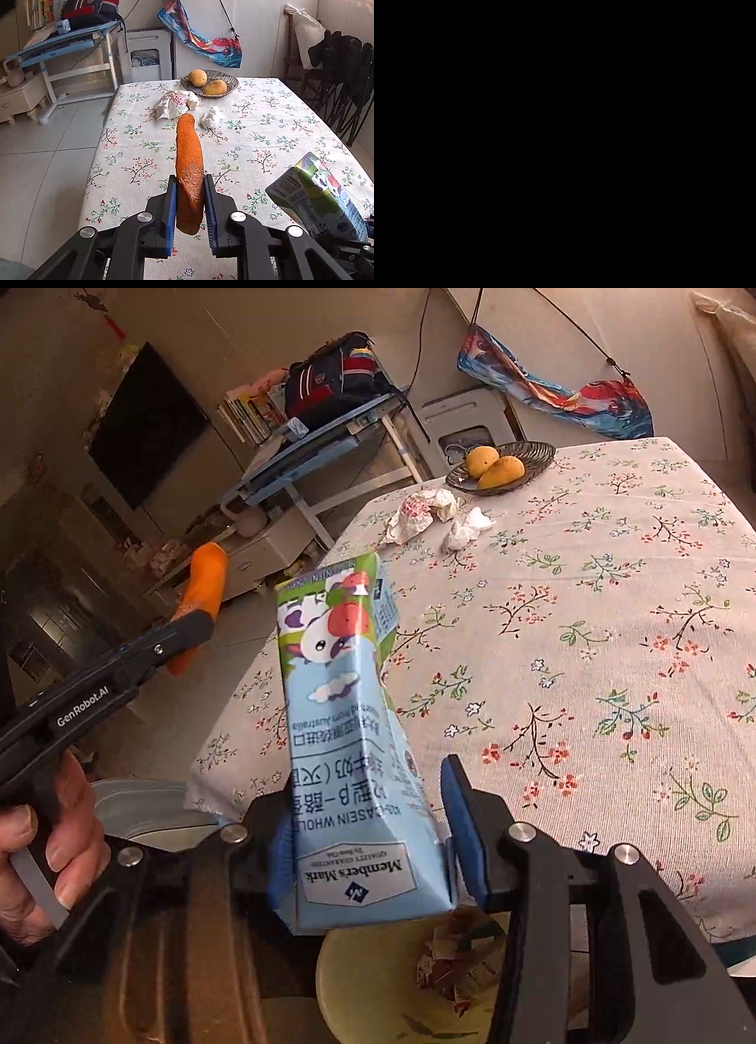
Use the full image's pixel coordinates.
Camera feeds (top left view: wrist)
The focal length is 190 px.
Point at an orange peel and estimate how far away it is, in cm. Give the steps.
Position in the image: (189, 161)
Edges: (176, 174), (204, 173)
Span in pixels = sqrt((204 - 176)^2 + (174 - 173)^2) = 28 px
Physical span: about 1.8 cm
Depth = focal length * physical span / span in pixels = 190 * 1.8 / 28 = 12.2 cm
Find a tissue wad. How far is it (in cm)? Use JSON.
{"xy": [212, 118], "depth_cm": 35.8}
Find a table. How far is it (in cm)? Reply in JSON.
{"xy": [266, 124], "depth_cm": 37.0}
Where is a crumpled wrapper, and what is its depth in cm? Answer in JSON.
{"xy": [177, 104], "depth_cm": 37.9}
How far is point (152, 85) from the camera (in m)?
0.502
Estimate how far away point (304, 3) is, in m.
1.033
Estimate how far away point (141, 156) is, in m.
0.301
